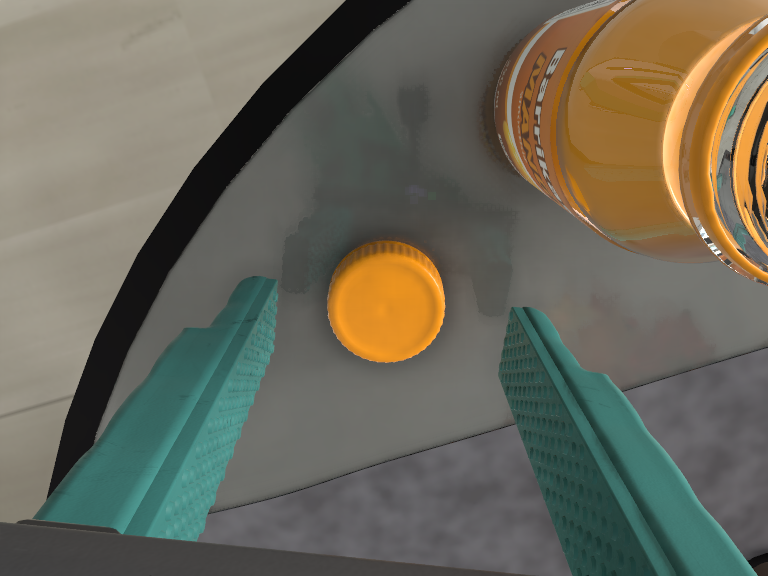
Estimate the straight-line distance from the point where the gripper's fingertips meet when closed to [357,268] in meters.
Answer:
0.024

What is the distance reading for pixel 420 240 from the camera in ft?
0.759

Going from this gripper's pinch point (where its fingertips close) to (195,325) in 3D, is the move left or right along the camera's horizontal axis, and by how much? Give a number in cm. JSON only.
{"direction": "left", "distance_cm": 7.0}

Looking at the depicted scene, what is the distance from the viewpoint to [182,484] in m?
0.107

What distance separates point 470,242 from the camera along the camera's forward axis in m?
0.231

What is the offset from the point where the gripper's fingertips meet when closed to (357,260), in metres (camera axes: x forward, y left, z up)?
(0.011, 0.011, 0.022)

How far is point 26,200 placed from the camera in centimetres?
69.9

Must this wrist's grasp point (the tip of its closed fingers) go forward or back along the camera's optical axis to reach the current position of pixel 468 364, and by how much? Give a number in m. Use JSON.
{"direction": "forward", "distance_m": 0.038}

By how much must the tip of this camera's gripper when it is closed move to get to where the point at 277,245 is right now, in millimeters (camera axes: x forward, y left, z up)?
(24, 39, 27)

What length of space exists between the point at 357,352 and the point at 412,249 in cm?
4.0

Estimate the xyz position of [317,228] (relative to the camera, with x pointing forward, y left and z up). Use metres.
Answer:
(0.230, 0.023, 0.020)

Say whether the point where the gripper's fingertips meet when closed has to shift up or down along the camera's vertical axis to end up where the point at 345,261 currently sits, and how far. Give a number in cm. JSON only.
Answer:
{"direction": "up", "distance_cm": 2.2}

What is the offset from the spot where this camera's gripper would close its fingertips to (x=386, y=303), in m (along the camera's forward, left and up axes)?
(0.014, 0.001, 0.007)

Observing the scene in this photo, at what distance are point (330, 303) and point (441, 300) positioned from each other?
0.121ft

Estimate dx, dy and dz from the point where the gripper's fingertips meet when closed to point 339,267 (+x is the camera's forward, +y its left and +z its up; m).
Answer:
(0.022, 0.017, 0.020)

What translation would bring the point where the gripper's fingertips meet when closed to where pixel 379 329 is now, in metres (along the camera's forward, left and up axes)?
(0.017, 0.004, -0.001)

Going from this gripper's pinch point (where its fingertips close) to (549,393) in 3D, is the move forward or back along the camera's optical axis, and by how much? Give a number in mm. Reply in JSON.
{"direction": "back", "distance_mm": 54}

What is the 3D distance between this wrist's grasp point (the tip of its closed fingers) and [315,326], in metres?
0.043

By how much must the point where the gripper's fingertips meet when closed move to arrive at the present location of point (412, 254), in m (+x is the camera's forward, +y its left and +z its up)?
(0.015, -0.007, 0.024)

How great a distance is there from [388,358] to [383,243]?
0.039 metres
